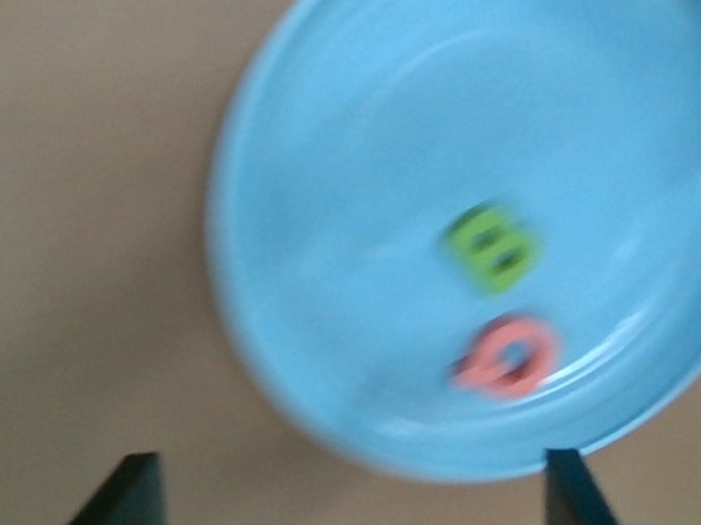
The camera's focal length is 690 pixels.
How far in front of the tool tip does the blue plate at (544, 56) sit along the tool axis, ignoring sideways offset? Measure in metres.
About 0.081 m
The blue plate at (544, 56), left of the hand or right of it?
Right
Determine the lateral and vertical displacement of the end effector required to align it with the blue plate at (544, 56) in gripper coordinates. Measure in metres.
Right 0.060 m, up 0.105 m
